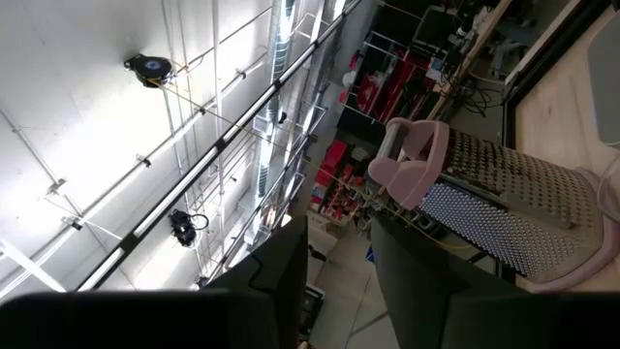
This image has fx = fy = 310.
point x=282, y=192 z-depth (m)	5.7
range to point x=134, y=281 (m)	4.0
farther target (point x=501, y=240, point x=51, y=229)	point x=51, y=229
direct distance point x=282, y=192–point x=501, y=240 (m)	5.4
sensor-to-point x=176, y=177 distance (m)	4.0
lens-to-point x=210, y=212 distance (m)	5.0
range to point x=48, y=269 (m)	2.8
